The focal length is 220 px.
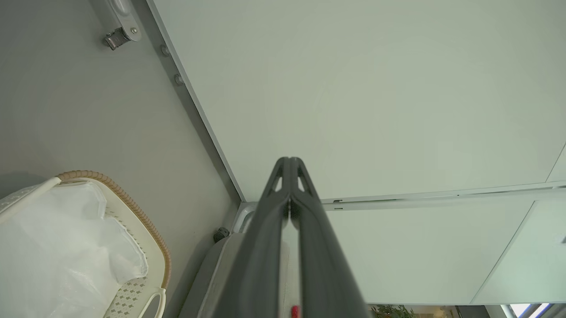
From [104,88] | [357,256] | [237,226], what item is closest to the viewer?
[104,88]

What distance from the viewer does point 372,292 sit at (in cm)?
130.0

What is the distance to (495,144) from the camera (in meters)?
0.633

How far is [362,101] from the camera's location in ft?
2.049

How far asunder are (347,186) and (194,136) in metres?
0.607

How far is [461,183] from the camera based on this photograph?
0.750 meters

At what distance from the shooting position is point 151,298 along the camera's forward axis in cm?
39.4

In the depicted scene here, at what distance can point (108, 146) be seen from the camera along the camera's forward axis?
1.583 ft

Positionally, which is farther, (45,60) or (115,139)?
(115,139)

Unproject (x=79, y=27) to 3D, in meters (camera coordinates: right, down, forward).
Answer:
(-0.438, -0.268, 0.437)

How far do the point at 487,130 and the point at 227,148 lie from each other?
0.826 metres

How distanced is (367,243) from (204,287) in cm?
75.6

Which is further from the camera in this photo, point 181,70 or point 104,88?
point 181,70

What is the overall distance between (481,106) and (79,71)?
0.986 metres

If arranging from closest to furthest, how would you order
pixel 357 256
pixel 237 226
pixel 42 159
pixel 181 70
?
1. pixel 42 159
2. pixel 181 70
3. pixel 237 226
4. pixel 357 256

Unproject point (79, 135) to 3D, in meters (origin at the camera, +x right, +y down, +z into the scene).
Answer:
(-0.418, -0.032, 0.425)

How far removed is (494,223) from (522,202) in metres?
0.135

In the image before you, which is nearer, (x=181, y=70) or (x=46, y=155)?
(x=46, y=155)

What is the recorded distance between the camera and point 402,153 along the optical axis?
712mm

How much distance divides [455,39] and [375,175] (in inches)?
18.28

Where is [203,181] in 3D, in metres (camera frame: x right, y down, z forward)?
(-0.300, 0.114, 0.808)

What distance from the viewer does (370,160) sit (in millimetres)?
746

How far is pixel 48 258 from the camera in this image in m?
0.313
